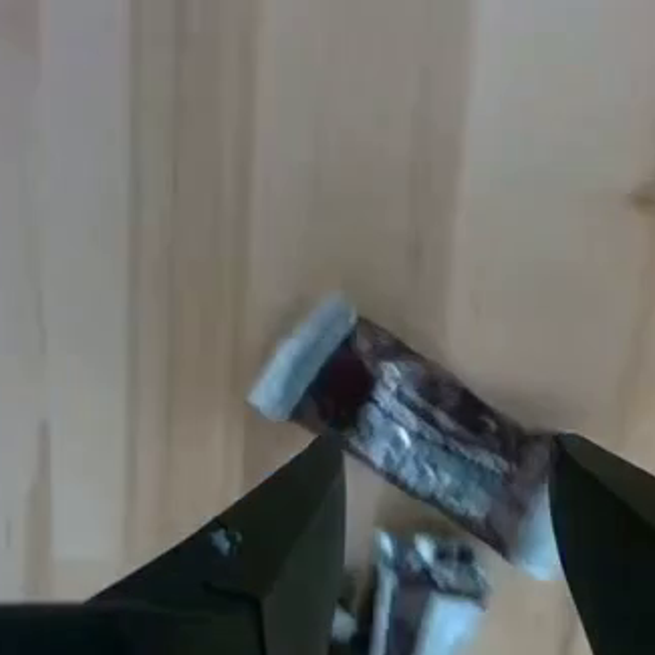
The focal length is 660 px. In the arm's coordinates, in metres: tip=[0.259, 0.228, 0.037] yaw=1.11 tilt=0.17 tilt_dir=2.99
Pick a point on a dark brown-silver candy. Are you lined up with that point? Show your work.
Dark brown-silver candy: pixel (410, 420)
Going straight down, the gripper lands at: (461, 416)
Offset right in the image ~ -0.011 m
Offset up in the image ~ -0.001 m
Image right, in the arm's axes = (cos(yaw), sin(yaw)) = (cos(1.11), sin(1.11)) = (0.445, 0.896)
Image up, in the arm's axes = (-sin(yaw), cos(yaw)) = (-0.896, 0.445)
Move = offset right * image right + offset up * image up = -0.011 * (0.445, 0.896) + (-0.001) * (-0.896, 0.445) = (-0.004, -0.010) m
New position = tip + move = (0.259, 0.228) + (-0.004, -0.010) = (0.255, 0.218) m
Length of the move = sqrt((-0.004)**2 + (-0.010)**2) = 0.011 m
Lined up (within 0.02 m)? 0.011 < 0.02, so yes
